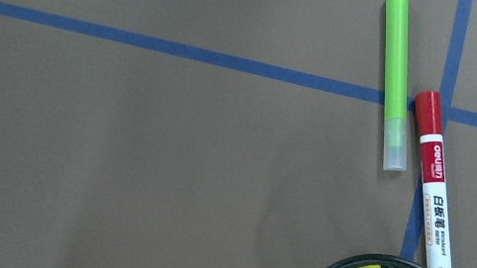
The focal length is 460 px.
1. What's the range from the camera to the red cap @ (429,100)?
0.315m.
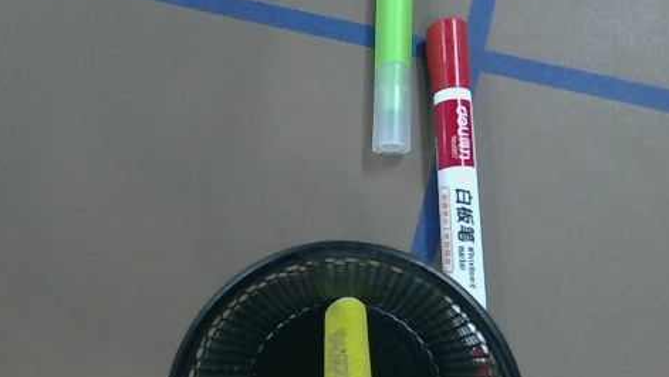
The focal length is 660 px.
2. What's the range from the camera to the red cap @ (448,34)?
0.271m.
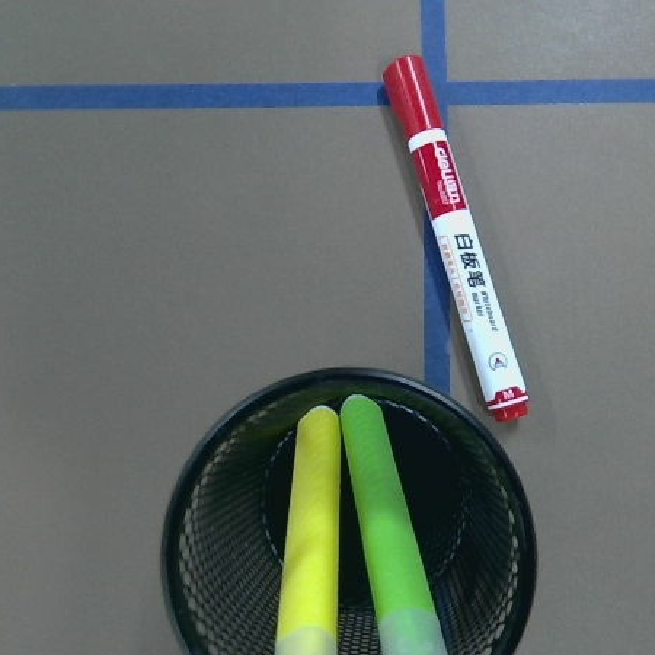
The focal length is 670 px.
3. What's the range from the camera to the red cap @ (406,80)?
0.258m.
